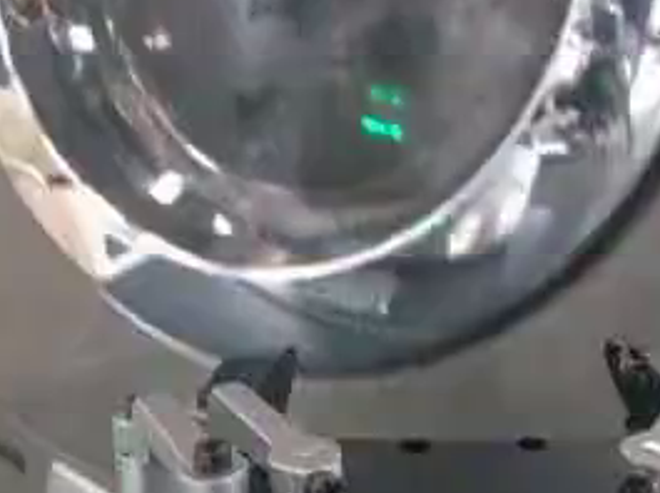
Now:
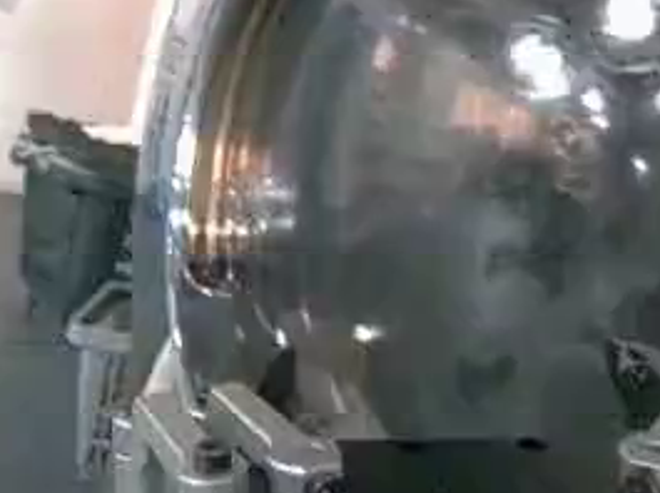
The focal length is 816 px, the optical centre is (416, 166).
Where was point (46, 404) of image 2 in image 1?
out of view
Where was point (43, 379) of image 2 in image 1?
out of view
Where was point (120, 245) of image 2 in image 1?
out of view
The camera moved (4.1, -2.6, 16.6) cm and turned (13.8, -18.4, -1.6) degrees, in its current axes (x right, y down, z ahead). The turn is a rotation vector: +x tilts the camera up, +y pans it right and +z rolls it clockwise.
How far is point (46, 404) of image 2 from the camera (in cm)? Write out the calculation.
In image 1: out of view, so can't triangulate
Depth by eye ≈ 137.6 cm
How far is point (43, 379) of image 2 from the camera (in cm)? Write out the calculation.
In image 1: out of view, so can't triangulate
Depth by eye ≈ 147.1 cm
